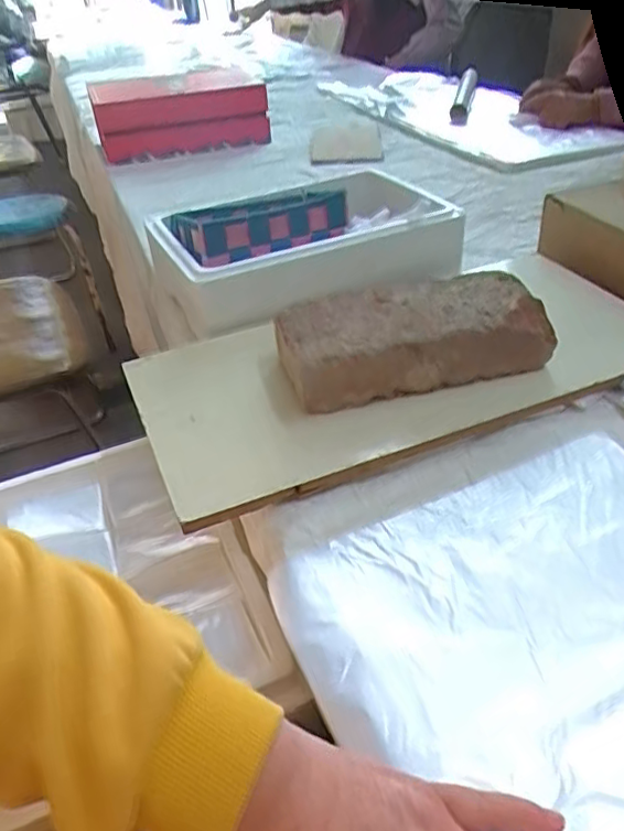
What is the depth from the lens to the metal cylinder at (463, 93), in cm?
134.3
